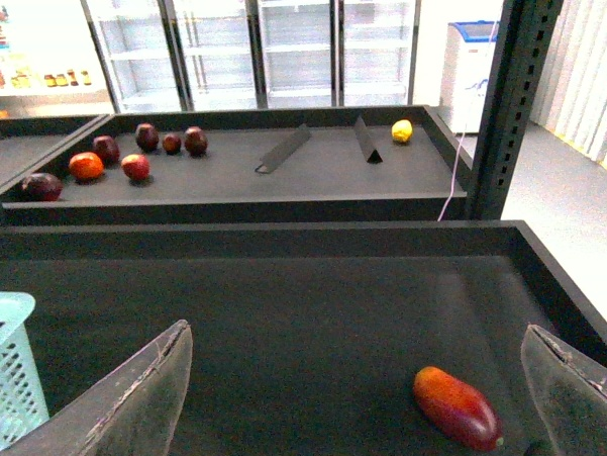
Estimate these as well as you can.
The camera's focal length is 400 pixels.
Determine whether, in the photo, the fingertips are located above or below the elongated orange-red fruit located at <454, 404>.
above
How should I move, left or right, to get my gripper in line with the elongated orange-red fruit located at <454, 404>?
right
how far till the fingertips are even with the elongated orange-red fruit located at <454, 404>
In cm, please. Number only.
24.2
